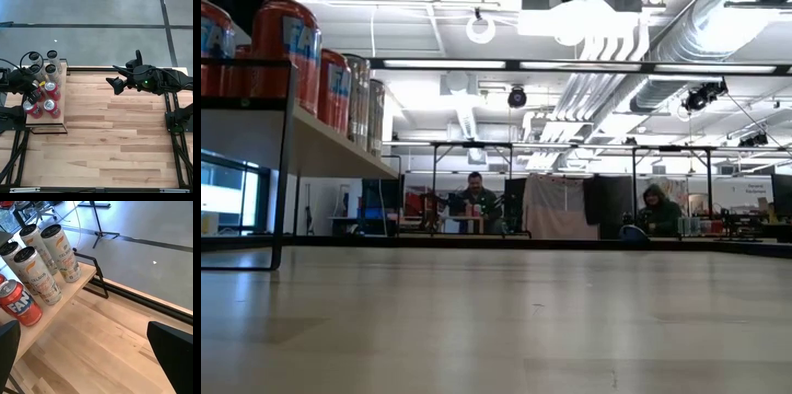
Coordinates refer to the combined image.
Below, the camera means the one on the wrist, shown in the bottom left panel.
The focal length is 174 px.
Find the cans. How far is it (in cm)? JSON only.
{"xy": [20, 303], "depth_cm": 39.1}
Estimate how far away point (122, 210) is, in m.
2.73
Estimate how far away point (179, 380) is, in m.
0.08
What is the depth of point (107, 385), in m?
0.44
